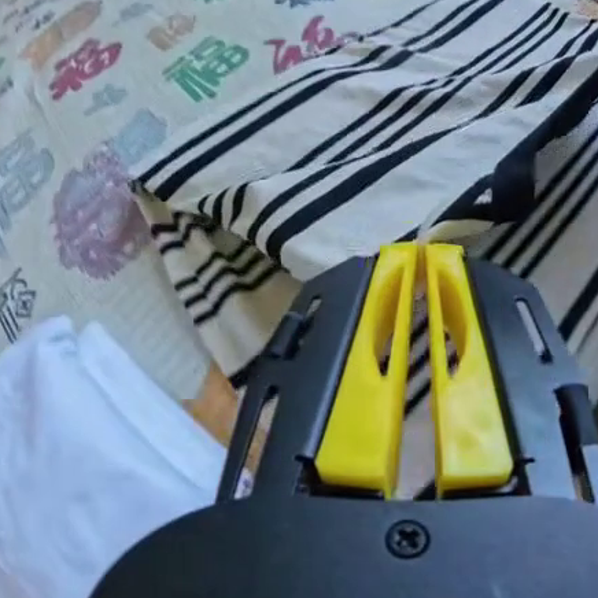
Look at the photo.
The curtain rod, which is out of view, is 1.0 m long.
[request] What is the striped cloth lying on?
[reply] The striped cloth is lying on a pale fabric printed with colorful characters.
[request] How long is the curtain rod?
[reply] 1.0 m long
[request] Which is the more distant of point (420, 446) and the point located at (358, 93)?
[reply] the point located at (358, 93)
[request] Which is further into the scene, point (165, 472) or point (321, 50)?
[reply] point (321, 50)
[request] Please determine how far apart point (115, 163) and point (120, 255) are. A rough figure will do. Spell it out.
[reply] twelve centimetres
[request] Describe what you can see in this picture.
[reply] A black gripper with two yellow fingers reaches in from the bottom, with its tips at a cream cloth with black stripes. The cloth lies on a pale fabric printed with colorful characters. A plain white cloth is at the lower left.
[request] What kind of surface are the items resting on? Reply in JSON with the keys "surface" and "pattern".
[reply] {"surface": "pale fabric", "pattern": "colorful printed characters"}
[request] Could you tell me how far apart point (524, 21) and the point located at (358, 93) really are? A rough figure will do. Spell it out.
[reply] twenty-nine centimetres
